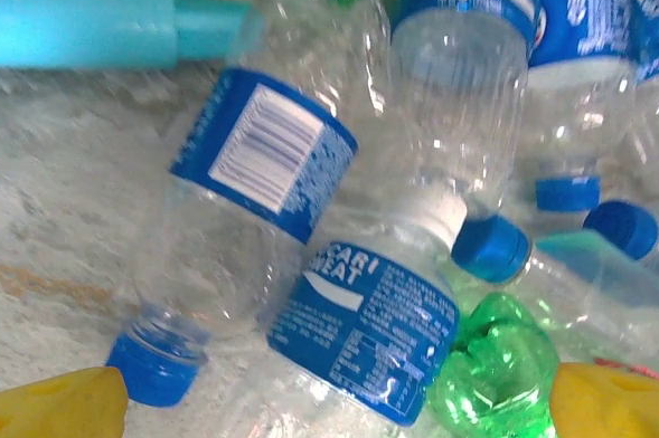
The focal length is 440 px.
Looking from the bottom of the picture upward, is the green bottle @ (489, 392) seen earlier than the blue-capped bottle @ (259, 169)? Yes.
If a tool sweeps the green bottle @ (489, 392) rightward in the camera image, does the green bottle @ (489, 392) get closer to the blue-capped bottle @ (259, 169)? No.
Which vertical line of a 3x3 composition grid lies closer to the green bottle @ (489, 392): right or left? Right.
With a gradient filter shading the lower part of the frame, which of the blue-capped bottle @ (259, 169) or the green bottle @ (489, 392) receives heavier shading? The green bottle.
